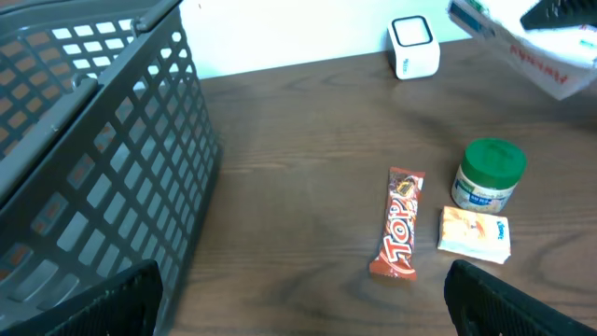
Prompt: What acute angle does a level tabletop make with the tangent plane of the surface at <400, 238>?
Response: 13°

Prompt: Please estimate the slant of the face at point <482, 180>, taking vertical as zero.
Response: 4°

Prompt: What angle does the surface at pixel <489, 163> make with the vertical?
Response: 86°

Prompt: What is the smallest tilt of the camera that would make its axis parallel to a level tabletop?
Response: 47°

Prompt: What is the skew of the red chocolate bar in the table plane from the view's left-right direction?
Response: 72°

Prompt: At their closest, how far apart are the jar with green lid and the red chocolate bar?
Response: 0.038 m

